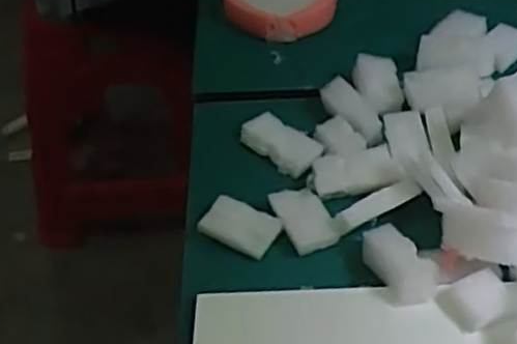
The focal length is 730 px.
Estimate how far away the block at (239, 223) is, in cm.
47.3
